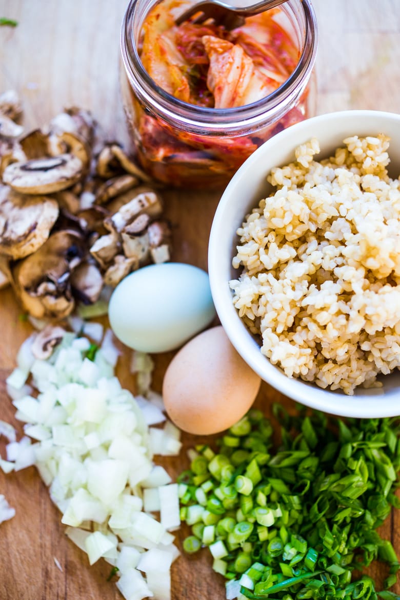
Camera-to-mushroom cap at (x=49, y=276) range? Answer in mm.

~424 millimetres.

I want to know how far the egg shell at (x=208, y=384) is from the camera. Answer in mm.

~384 millimetres.

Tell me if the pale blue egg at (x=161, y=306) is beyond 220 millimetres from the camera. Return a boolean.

True

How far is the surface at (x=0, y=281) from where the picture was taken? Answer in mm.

~435 millimetres.

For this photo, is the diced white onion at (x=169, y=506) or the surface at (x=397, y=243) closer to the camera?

The surface at (x=397, y=243).

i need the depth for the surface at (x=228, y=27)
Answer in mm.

~395 millimetres.

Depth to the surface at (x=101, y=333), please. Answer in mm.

~441 millimetres.

